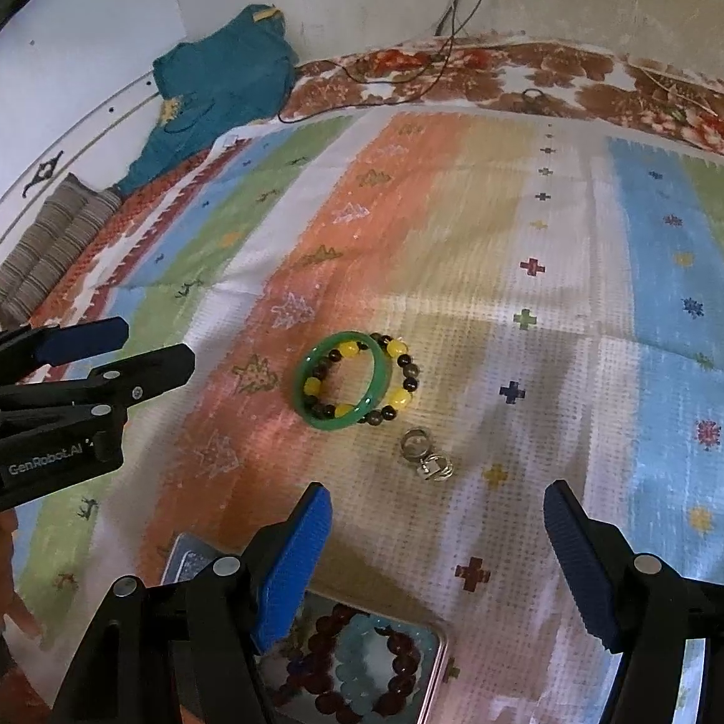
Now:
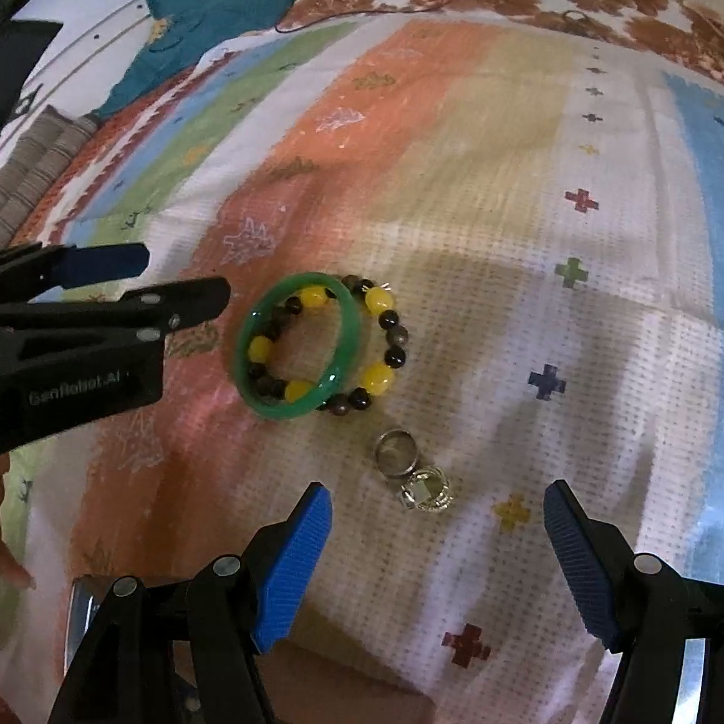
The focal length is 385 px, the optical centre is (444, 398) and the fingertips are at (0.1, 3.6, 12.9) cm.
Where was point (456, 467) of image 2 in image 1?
[456, 451]
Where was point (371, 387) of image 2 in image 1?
[395, 404]
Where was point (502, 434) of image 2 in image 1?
[485, 427]
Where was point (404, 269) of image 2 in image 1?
[411, 327]
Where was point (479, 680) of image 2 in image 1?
[484, 600]
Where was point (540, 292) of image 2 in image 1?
[504, 335]
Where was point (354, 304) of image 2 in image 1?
[380, 351]
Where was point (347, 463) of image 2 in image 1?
[381, 456]
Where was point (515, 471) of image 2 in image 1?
[495, 449]
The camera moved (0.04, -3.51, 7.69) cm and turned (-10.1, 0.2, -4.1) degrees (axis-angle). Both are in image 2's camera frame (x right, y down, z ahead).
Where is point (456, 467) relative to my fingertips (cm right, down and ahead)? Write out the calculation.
Match in image 1: (456, 451)
Lens distortion: small
With the camera's turn undone = (456, 451) rotated by (10.1, -0.2, 4.1) degrees = (453, 384)
Shift in y = 384 − 467 = -83 px
Pixels from centre = 384 − 398 = -14 px
Depth = (focal length × move down − pixels from centre × move ahead) / shift = (385 × (-3.51) − (-14) × 7.69) / (-83) = (-1351.35 − (-107.66)) / (-83) = -1243.69 / (-83) = 15.0 cm
Right of the camera = (x − centre x) × depth / focal length = (456 − 444) × 15.0 / 385 = 0.5 cm
Down from the camera = (y − centre y) × depth / focal length = (467 − 398) × 15.0 / 385 = 2.7 cm
From the fingertips = (right, down, depth) − fingertips = (0.5, 2.7, 15.0) − (0.1, 3.6, 12.9) = (0.4, -0.9, 2.1) cm
Would closing now pinch that exact spot? no
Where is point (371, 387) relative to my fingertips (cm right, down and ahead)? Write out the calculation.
Match in image 1: (395, 404)
Lens distortion: small
With the camera's turn undone = (395, 404) rotated by (10.1, -0.2, 4.1) degrees = (395, 332)
Shift in y = 332 − 387 = -55 px
Pixels from centre = 332 − 398 = -66 px
Depth = (focal length × move down − pixels from centre × move ahead) / shift = (385 × (-3.51) − (-66) × 7.69) / (-55) = (-1351.35 − (-507.54)) / (-55) = -843.81 / (-55) = 15.3 cm
Right of the camera = (x − centre x) × depth / focal length = (371 − 444) × 15.3 / 385 = -2.9 cm
Down from the camera = (y − centre y) × depth / focal length = (387 − 398) × 15.3 / 385 = -0.4 cm
From the fingertips = (right, down, depth) − fingertips = (-2.9, -0.4, 15.3) − (0.1, 3.6, 12.9) = (-3.0, -4.0, 2.4) cm
Would closing now pinch that exact spot? no
